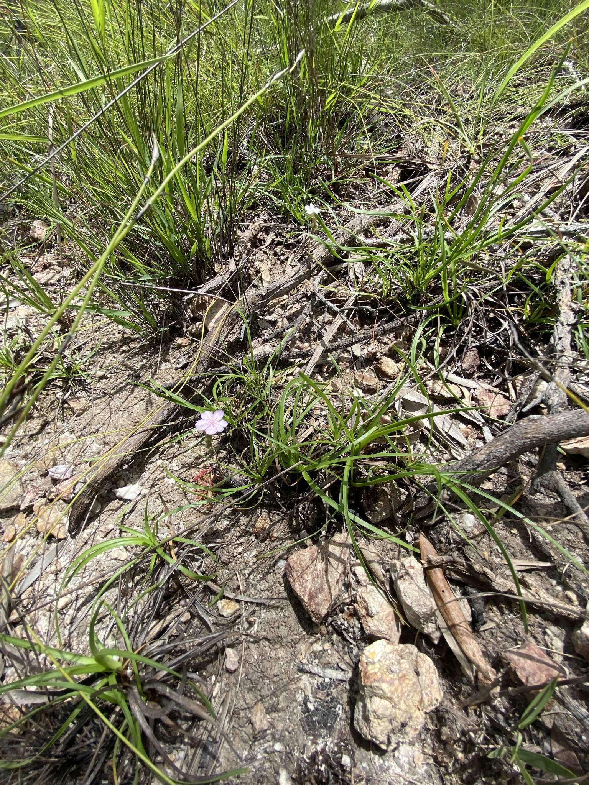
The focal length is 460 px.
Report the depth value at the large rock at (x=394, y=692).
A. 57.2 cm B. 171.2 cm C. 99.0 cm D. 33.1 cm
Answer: D.
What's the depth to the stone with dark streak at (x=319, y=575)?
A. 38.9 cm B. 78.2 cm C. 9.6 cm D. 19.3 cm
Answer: A.
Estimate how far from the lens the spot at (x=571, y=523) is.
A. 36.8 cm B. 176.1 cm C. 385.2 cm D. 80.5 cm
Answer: A.
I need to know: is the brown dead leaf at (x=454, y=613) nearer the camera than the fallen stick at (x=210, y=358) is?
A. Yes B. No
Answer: A.
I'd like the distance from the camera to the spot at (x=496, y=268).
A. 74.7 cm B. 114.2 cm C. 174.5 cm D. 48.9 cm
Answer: D.
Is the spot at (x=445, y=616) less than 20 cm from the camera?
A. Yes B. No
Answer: B.
